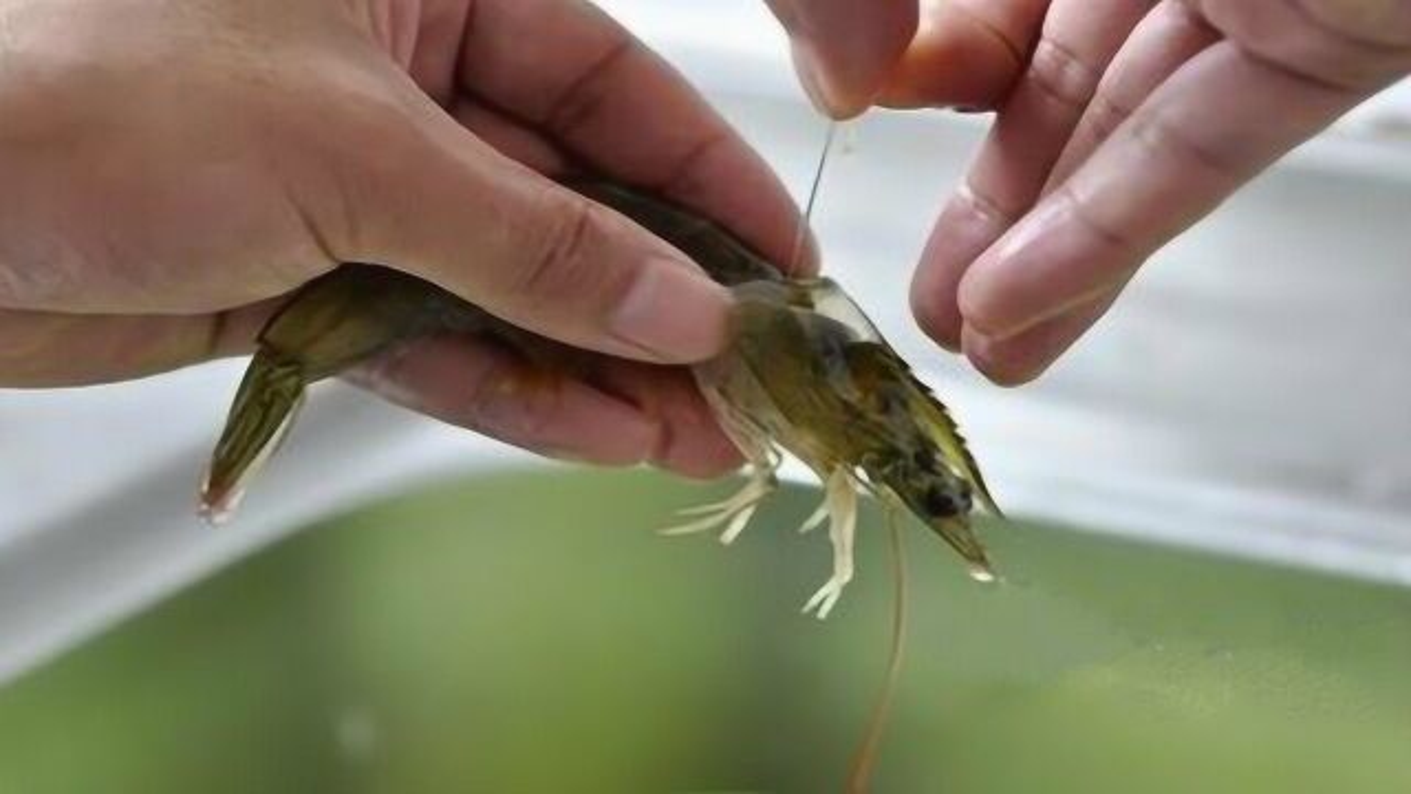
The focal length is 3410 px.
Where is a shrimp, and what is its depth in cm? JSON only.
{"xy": [748, 387], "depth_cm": 53.9}
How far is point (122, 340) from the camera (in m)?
0.568
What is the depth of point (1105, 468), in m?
0.598
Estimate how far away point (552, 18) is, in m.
0.596
